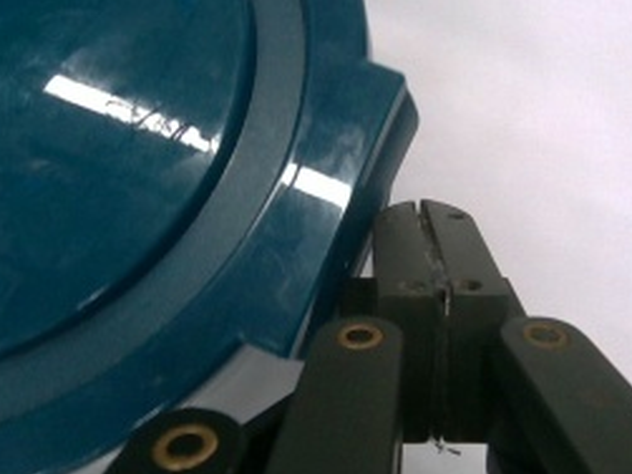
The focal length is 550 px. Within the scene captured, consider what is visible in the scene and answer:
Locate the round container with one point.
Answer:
(54, 167)

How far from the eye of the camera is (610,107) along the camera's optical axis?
15.7 centimetres

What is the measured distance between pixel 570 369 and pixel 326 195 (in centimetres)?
4.4

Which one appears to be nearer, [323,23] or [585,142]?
[323,23]

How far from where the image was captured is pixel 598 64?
0.528ft

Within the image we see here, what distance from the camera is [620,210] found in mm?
149

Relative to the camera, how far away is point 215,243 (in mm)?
89

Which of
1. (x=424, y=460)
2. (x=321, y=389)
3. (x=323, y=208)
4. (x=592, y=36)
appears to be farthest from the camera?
(x=592, y=36)

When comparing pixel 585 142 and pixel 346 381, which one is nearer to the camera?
pixel 346 381

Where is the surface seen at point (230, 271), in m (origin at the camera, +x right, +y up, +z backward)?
(-0.013, -0.005, -0.087)

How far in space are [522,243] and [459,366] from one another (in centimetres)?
8.5

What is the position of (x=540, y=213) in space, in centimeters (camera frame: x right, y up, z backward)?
(6.5, 0.7, -15.2)

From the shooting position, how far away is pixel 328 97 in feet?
0.298

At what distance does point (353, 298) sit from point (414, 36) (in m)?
0.116

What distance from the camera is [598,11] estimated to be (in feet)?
0.541

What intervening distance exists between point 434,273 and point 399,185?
0.261 ft

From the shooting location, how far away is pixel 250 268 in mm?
87

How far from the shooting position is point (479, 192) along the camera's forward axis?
6.14 inches
